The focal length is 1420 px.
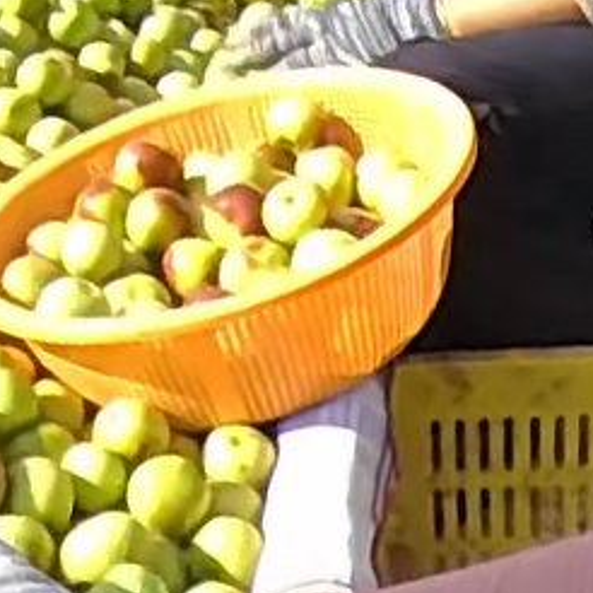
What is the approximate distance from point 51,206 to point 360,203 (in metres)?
0.170

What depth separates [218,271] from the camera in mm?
732

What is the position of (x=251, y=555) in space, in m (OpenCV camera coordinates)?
(-0.019, 0.109, 0.610)

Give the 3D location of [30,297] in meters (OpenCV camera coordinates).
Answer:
(-0.133, 0.000, 0.715)

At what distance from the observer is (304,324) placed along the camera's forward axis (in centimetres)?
64.2

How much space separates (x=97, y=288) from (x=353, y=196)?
0.550 ft

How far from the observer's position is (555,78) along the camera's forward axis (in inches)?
35.32

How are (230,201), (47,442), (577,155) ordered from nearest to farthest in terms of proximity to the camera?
(47,442) → (230,201) → (577,155)

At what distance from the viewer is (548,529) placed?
999mm

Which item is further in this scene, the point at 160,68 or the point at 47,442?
the point at 160,68

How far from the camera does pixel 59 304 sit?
0.680 m

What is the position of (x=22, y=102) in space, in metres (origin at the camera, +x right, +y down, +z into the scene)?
(-0.175, -0.124, 0.907)

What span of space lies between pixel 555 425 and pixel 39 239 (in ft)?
1.223

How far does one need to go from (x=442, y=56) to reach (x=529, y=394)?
0.228 metres

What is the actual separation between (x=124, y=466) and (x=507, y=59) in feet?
1.286

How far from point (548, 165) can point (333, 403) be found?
0.329 metres

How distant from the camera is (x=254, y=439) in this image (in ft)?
2.203

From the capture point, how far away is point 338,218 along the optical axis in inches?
28.14

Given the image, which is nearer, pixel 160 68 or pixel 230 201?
pixel 230 201

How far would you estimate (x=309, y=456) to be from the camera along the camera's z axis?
26.60 inches

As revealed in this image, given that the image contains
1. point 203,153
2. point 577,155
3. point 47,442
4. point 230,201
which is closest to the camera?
point 47,442

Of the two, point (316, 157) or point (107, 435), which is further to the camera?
point (316, 157)

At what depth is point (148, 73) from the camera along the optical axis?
3.366ft
